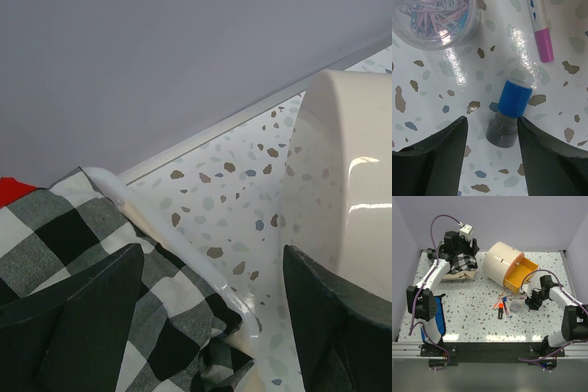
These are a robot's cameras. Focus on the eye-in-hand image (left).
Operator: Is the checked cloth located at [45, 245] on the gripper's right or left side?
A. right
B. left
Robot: B
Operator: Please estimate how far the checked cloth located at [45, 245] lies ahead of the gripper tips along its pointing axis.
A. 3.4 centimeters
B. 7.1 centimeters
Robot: B
